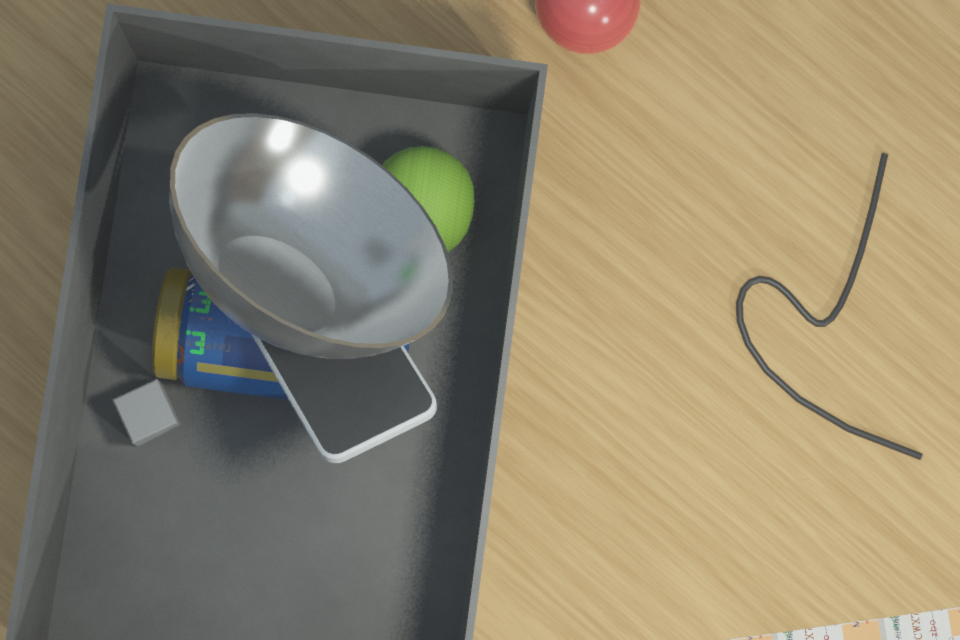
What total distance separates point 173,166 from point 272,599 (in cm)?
29.9

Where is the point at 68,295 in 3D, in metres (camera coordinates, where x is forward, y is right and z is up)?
(1.199, -0.236, 0.014)

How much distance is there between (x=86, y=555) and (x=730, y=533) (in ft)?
1.319

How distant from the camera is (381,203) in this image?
4.096ft

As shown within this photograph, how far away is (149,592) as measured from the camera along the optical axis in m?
1.294

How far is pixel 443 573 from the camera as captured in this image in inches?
51.25

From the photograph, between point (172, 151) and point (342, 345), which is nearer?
point (342, 345)

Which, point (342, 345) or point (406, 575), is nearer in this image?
point (342, 345)

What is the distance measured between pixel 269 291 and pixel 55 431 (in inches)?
5.95

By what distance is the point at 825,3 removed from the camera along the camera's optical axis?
1359 millimetres

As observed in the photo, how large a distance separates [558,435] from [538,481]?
0.032 m

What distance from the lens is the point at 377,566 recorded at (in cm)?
130.1

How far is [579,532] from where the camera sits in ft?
4.301

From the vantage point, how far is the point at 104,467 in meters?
1.302

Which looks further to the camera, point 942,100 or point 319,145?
point 942,100

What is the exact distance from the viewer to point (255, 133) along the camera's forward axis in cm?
122.3

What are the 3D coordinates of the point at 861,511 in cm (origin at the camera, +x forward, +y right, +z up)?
(131.9, 24.1, -12.1)

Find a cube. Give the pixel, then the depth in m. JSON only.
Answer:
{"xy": [146, 412], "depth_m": 1.277}
